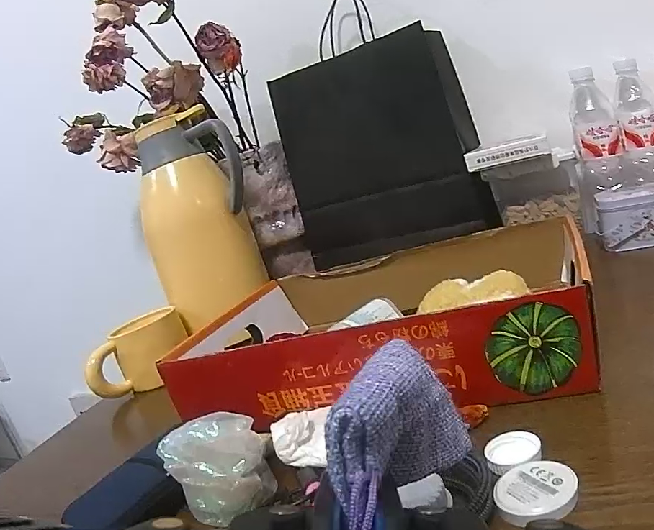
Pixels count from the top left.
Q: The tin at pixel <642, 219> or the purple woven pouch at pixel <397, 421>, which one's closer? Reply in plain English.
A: I'd say the purple woven pouch.
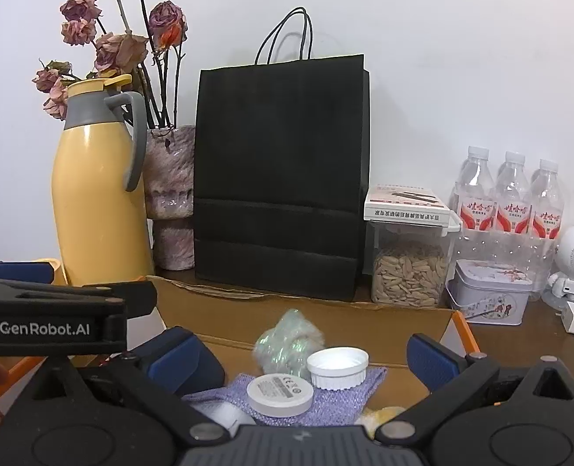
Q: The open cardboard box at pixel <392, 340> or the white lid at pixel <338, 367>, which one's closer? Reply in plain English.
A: I'd say the white lid.
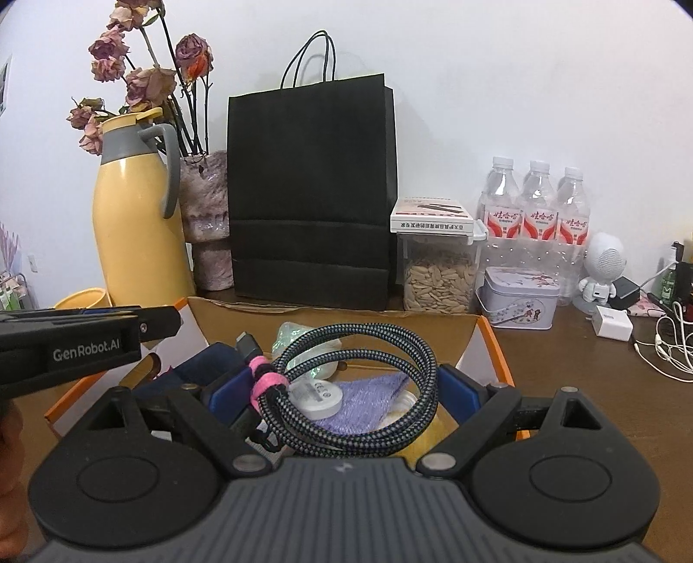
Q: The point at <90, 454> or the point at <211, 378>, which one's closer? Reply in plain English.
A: I'd say the point at <90, 454>.
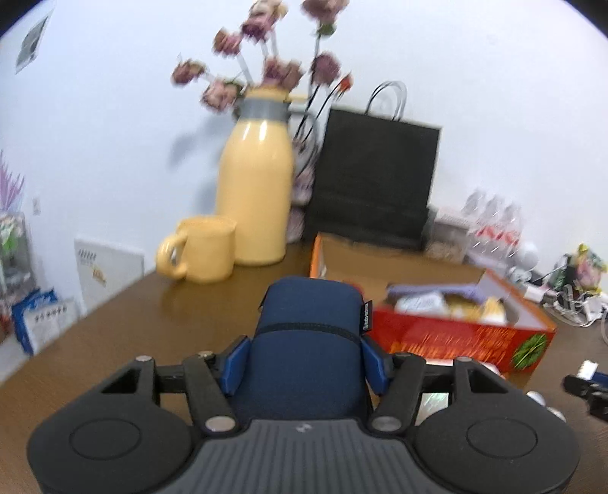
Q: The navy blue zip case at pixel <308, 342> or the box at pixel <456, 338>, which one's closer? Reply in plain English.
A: I'd say the navy blue zip case.
